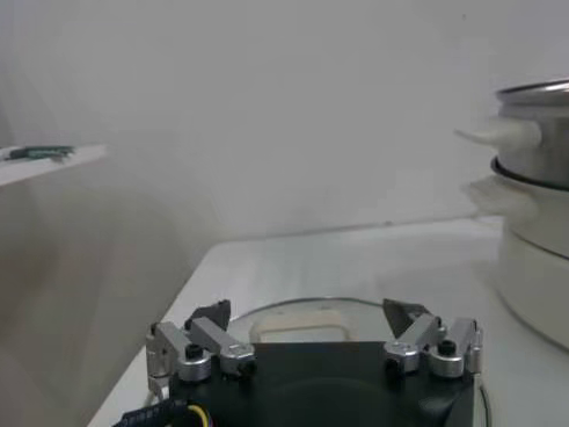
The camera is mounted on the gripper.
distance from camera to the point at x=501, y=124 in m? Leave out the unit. 0.32
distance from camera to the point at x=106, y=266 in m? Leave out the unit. 0.75
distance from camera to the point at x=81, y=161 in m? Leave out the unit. 0.51
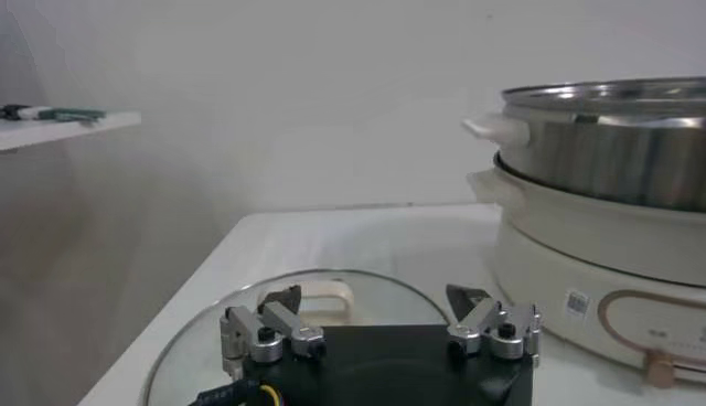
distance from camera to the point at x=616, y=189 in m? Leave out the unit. 0.26
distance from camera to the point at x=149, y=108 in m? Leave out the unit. 0.65
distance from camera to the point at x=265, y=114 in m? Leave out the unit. 0.65
